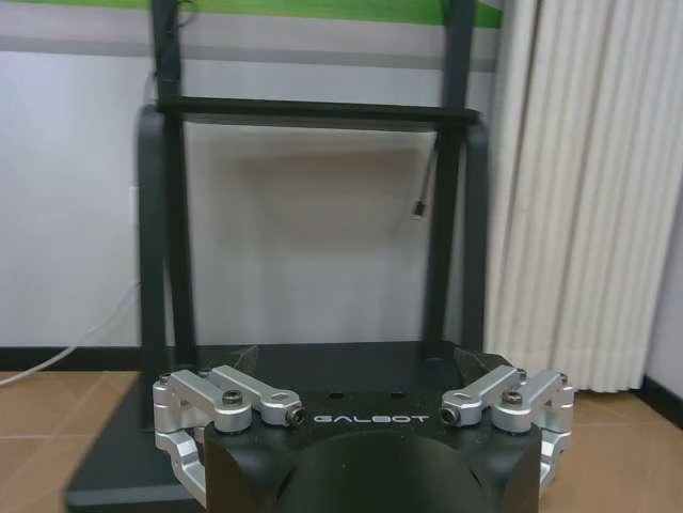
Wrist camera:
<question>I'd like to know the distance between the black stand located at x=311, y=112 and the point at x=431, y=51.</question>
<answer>Roughly 41.2 cm.</answer>
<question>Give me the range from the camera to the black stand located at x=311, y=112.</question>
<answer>Roughly 59.0 cm.</answer>
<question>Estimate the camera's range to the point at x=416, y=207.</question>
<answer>Roughly 79.6 cm.</answer>
